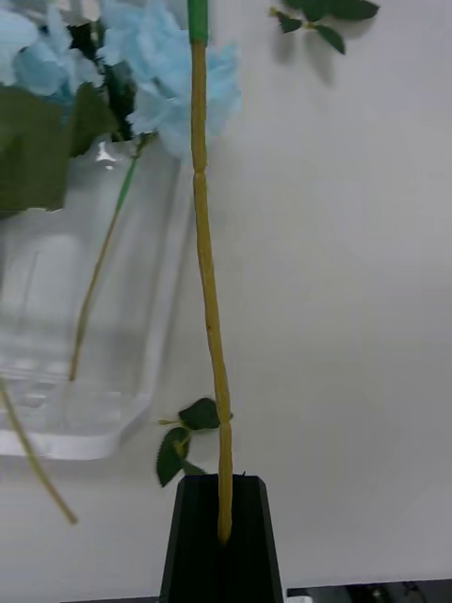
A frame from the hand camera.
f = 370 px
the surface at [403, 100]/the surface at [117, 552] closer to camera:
the surface at [117, 552]
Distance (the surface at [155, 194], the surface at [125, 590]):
37.7 cm
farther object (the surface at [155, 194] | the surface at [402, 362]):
the surface at [402, 362]
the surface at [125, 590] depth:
34.6 cm
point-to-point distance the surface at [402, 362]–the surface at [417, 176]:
22.4 cm
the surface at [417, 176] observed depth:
44.2 cm
